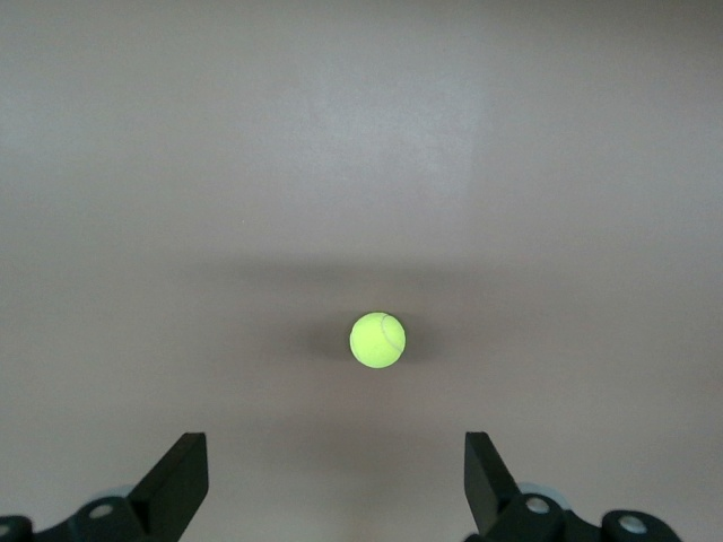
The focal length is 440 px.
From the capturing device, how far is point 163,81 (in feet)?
1.613

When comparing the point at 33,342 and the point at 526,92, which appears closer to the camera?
the point at 526,92

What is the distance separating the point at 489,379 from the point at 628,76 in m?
0.388

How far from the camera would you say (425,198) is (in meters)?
0.514

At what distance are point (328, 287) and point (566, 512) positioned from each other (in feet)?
1.457

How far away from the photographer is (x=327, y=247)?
20.81 inches

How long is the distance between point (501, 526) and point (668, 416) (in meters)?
0.605

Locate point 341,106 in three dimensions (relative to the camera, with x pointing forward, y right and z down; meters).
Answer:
(0.494, -0.026, -0.192)

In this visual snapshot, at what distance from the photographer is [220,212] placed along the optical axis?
20.49 inches

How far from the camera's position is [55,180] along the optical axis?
20.32 inches

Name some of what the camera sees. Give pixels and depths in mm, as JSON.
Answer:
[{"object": "ball", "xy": [379, 339], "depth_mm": 473}]

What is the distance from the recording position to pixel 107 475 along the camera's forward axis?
590 millimetres

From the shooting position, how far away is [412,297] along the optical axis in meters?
0.538

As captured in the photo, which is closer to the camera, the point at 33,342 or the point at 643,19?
the point at 643,19

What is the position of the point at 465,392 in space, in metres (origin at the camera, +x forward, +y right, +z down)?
(0.562, 0.130, 0.150)

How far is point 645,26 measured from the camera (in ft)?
1.553

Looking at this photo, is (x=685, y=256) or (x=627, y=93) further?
(x=685, y=256)

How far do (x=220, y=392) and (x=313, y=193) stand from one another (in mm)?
284
